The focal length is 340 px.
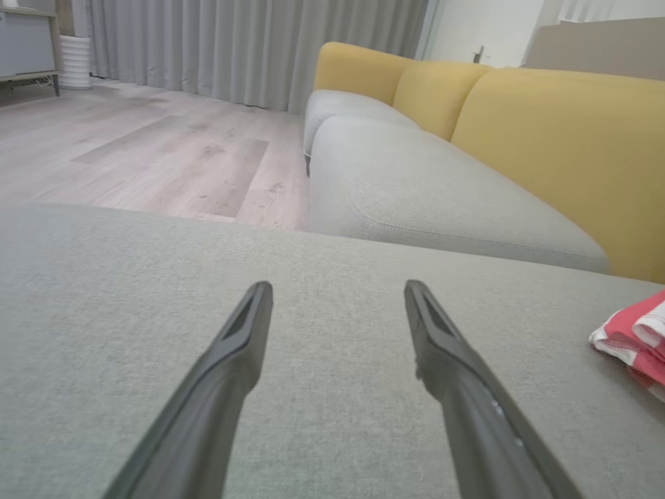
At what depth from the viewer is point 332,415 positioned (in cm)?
18.3

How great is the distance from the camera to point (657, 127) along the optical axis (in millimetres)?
664

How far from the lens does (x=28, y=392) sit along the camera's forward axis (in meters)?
0.166

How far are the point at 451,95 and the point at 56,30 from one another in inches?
100.09

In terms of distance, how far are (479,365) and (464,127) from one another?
5.319ft

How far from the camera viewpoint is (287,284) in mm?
285

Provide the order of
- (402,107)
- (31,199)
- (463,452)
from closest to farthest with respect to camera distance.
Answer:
(463,452) < (31,199) < (402,107)

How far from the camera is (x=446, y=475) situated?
162mm

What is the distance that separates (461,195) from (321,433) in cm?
62.0

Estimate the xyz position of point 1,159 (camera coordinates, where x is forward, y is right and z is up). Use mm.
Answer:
(1283, -1286, 350)

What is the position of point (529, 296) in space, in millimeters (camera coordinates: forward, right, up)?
(339, 201, -49)

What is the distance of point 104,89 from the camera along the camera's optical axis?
2834 mm

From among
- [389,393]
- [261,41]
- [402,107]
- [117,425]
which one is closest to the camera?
[117,425]

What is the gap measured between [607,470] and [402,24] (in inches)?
151.57

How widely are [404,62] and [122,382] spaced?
2.887m

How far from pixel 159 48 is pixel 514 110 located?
332.5cm

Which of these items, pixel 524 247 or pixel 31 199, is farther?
pixel 31 199

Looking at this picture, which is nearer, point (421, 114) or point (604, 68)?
point (604, 68)

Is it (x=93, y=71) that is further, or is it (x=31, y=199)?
(x=93, y=71)

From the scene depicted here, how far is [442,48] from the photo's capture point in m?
2.685

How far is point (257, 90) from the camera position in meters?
3.397

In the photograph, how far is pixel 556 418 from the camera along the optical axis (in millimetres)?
205

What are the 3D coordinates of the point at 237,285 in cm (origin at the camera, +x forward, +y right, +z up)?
(27.1, -7.6, -2.9)
